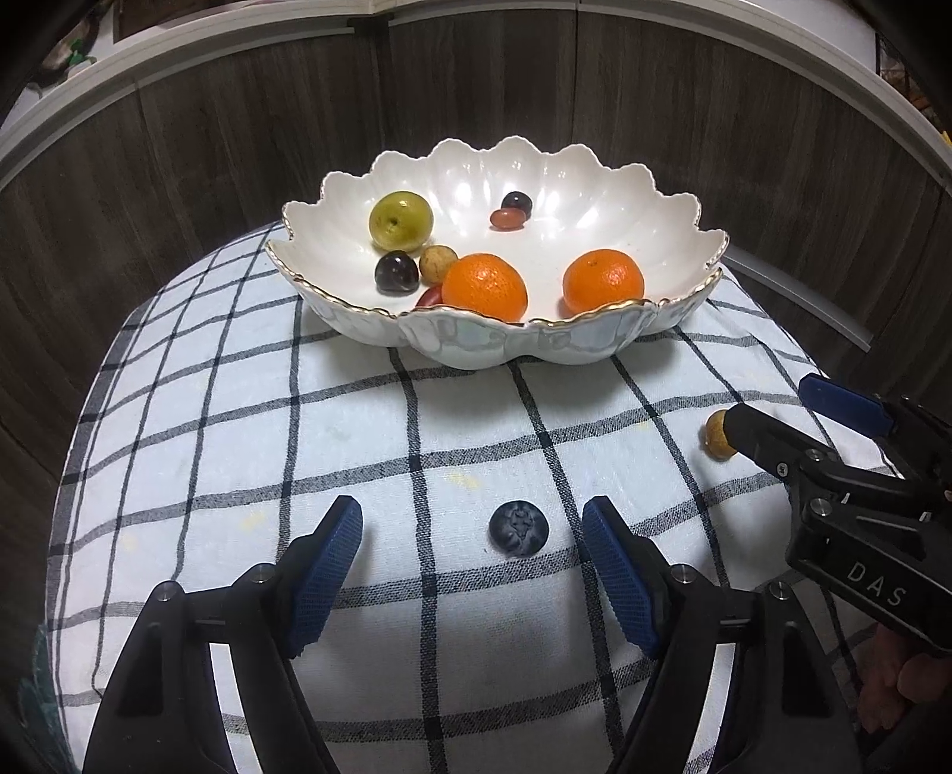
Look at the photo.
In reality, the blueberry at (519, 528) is 2.2 cm wide.
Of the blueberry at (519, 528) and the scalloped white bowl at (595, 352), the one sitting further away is the scalloped white bowl.
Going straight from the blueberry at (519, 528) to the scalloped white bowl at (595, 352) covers 7.7 cm.
